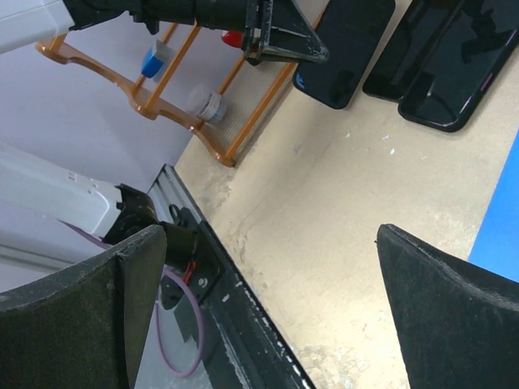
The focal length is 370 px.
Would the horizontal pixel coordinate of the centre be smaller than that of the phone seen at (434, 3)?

Yes.

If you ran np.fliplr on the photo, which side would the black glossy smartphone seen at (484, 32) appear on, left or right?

Left.

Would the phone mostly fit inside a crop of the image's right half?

Yes.

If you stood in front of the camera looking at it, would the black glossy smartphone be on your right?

No.

